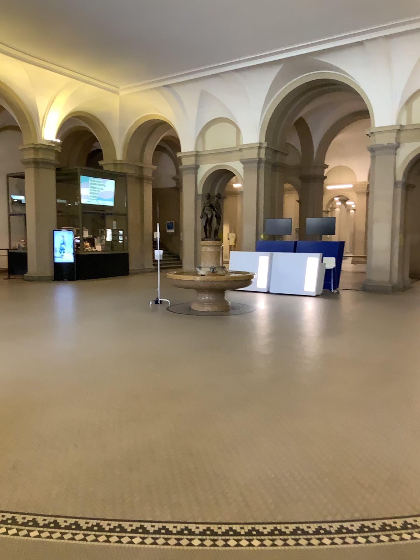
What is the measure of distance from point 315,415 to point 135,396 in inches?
67.2

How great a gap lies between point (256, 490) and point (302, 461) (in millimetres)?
517

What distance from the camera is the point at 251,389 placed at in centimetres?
475

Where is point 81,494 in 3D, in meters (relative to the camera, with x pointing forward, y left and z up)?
(2.84, 0.78, -1.35)

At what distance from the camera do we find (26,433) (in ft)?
12.1

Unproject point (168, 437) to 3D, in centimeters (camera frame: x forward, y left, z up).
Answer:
(363, 32, -128)

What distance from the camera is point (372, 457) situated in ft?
11.0

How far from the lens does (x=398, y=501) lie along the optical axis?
2.78 metres

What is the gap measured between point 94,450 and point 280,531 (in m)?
1.53

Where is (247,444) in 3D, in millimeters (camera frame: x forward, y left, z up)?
(3533, -290, -1295)

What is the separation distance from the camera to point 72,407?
4.23 meters

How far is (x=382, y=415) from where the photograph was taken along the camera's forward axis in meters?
4.08

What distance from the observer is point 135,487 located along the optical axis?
9.57ft

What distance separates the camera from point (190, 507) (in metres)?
2.71

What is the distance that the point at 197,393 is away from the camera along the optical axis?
182 inches
